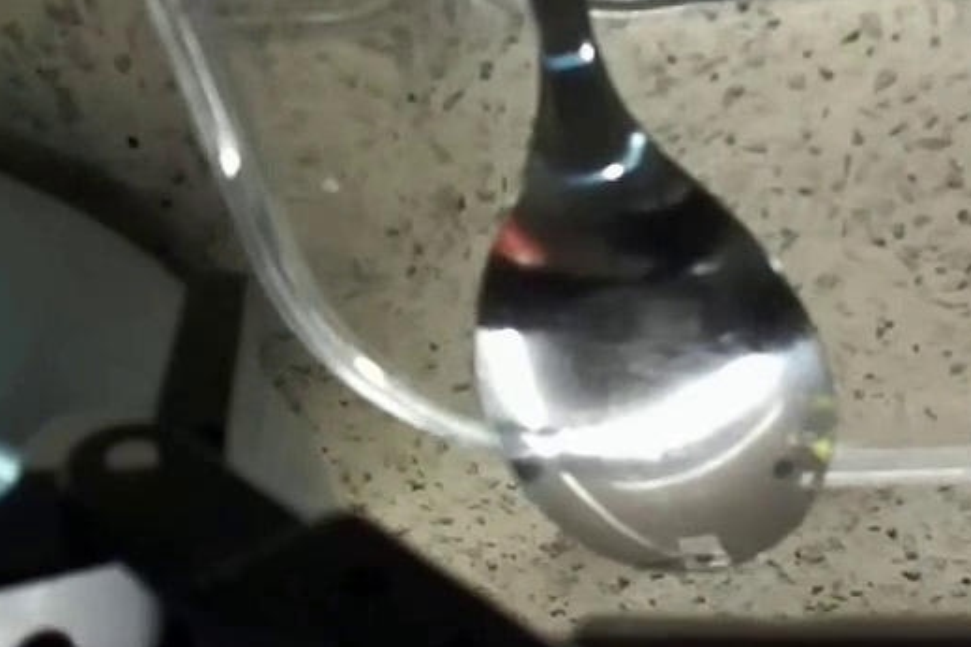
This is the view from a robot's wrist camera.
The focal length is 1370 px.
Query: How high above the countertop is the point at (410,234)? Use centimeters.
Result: ~0.0 cm
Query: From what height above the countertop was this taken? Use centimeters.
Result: ~19.2 cm
